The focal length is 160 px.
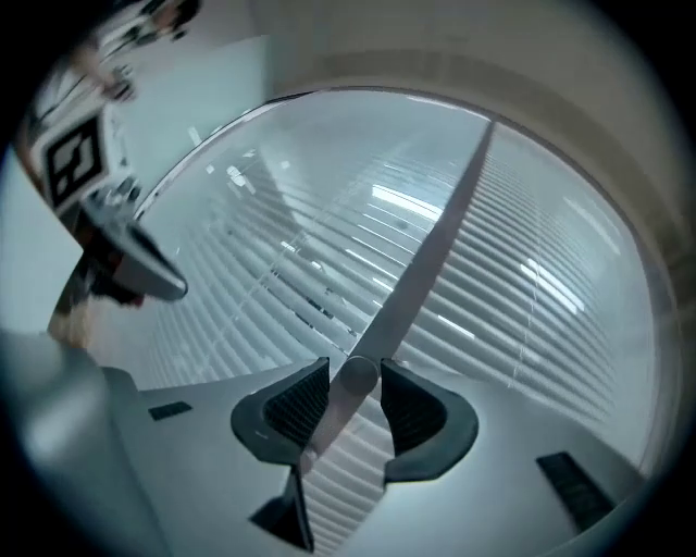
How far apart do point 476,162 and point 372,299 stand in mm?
302

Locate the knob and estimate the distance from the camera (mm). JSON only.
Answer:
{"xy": [356, 376], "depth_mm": 120}

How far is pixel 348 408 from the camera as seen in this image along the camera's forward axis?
0.361 feet

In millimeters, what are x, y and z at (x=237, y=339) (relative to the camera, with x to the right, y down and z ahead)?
(-128, 74, 162)

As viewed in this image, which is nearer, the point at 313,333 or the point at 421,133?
the point at 313,333

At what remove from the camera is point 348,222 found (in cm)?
20.2

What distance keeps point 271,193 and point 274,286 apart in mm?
184

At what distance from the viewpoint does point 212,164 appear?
15.95 inches

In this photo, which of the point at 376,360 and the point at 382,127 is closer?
the point at 376,360

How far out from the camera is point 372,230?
19.1 cm

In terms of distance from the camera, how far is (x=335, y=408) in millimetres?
111

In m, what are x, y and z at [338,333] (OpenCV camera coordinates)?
(-0.009, 0.054, 0.148)

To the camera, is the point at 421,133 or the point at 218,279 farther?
the point at 421,133

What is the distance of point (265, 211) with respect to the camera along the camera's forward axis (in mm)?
240

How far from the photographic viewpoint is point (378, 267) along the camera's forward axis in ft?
0.556

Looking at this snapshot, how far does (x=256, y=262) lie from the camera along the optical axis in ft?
0.660

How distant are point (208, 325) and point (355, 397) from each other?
20.3cm

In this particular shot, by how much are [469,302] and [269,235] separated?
255 mm
